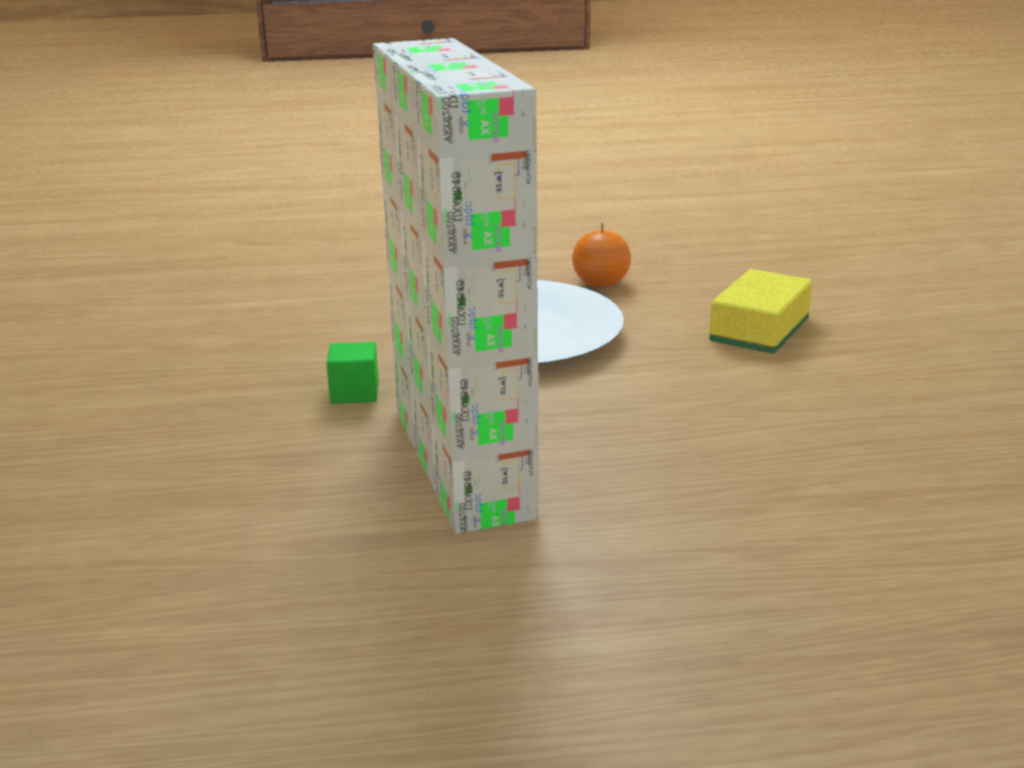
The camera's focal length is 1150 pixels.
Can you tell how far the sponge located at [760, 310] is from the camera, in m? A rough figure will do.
1.04
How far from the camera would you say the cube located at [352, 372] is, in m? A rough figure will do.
0.96
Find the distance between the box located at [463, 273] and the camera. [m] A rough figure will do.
0.71
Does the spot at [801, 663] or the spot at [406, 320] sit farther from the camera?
spot at [406, 320]
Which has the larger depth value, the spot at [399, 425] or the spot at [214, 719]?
spot at [399, 425]
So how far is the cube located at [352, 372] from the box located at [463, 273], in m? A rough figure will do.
0.27
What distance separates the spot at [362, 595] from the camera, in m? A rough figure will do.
0.73
